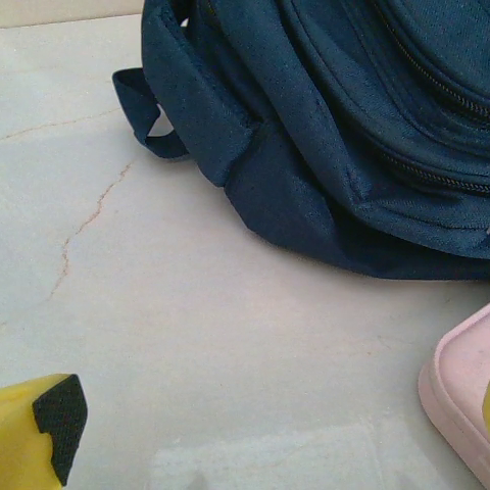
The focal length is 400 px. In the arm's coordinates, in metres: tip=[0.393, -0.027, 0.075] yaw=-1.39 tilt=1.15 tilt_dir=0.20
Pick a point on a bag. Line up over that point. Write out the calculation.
Bag: pixel (409, 133)
Going straight down, the gripper lands at: (291, 454)
Gap right in the image ≈ 0.045 m
Gap up in the image ≈ 0.086 m
Image right, in the arm's axes = (cos(yaw), sin(yaw)) = (cos(-1.39), sin(-1.39)) = (0.180, -0.984)
Image up, in the arm's axes = (-sin(yaw), cos(yaw)) = (0.984, 0.180)
Move = gap right · image right + gap up · image up = 0.045 · (0.180, -0.984) + 0.086 · (0.984, 0.180) = (0.093, -0.029) m
Target = tip + move = (0.393, -0.027) + (0.093, -0.029) = (0.486, -0.056) m
Length of the move = √(0.093² + (-0.029)²) = 0.097 m
Lined up before the move (within 0.02 m)? 0.097 ≥ 0.02, so no
